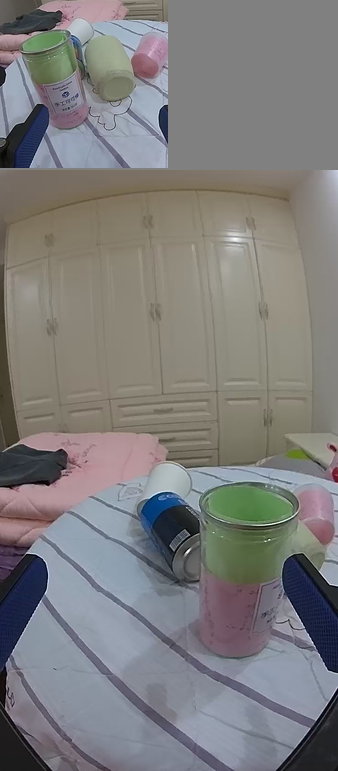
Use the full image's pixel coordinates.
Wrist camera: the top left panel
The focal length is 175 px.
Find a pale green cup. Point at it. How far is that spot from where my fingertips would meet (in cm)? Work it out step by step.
Where the fingertips would meet: pixel (104, 110), depth ≈ 12.9 cm
Pale green cup: pixel (110, 67), depth ≈ 25.4 cm
Forward = object depth - fingertip depth = 25.4 - 12.9 = 12.5 cm
Right of the fingertips ≈ 1.0 cm
Down from the fingertips ≈ -2.8 cm
Total distance = √(forward² + right² + down²) = √(12.5² + 1.0² + (-2.8)²) = 12.8 cm
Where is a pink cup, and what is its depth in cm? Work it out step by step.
Pixel: (152, 55)
Opposite edges: (136, 48), (165, 63)
Apparent size = √((165 - 136)² + (63 - 48)²) = 33 px
Physical size ≈ 5.8 cm
Depth = focal length · physical size / apparent size = 175 · 5.8 / 33 = 30.8 cm
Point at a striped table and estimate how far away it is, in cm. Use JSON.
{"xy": [134, 151], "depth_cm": 19.2}
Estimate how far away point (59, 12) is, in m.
1.28
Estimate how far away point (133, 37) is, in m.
0.46
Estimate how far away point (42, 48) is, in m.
0.22
